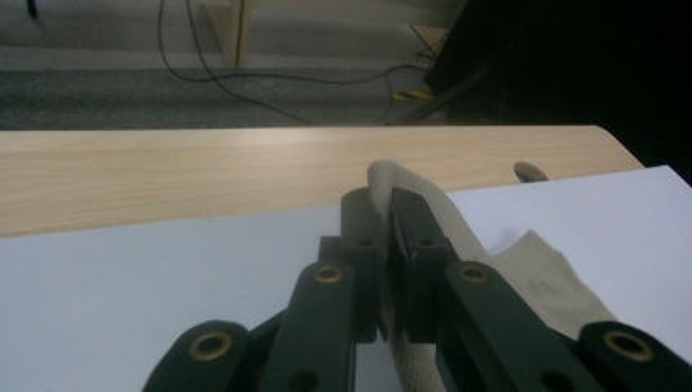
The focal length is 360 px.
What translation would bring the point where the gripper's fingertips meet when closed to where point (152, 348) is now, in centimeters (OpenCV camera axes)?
(-10.6, 6.8, 6.1)

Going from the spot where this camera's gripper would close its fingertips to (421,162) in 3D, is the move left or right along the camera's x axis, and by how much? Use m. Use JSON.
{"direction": "right", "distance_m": 0.068}

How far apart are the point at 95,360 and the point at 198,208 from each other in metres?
0.113

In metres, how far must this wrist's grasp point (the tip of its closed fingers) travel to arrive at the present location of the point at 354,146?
0.238

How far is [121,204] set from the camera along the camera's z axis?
237 millimetres

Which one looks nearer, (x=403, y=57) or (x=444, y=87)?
(x=444, y=87)

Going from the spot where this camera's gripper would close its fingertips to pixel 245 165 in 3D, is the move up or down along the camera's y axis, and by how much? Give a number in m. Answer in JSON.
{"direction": "up", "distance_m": 0.032}

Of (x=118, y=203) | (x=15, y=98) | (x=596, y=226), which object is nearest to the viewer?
(x=118, y=203)

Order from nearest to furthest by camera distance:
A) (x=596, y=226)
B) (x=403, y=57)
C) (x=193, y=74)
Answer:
1. (x=596, y=226)
2. (x=193, y=74)
3. (x=403, y=57)

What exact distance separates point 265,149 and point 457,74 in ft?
4.498

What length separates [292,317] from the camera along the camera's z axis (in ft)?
0.201

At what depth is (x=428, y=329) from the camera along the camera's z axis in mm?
83

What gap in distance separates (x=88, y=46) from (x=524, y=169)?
1.434m

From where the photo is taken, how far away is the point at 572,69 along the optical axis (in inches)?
44.26

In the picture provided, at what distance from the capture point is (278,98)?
136.0 cm

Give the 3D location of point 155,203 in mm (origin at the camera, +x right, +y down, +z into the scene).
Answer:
(-133, 5, 246)

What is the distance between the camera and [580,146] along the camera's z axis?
491 millimetres

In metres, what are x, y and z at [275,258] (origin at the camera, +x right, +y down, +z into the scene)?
(-0.045, 0.039, 0.223)

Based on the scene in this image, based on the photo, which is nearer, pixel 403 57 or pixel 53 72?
pixel 53 72

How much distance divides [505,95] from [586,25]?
0.345m

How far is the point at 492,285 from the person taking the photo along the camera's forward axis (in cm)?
7.0

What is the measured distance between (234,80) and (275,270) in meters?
1.277

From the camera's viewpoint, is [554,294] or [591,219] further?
[591,219]

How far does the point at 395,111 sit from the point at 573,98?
664 mm

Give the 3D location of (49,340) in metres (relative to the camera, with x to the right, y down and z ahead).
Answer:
(-0.138, 0.067, 0.163)

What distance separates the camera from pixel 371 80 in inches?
64.15

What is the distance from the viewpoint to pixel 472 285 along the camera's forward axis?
0.070 m
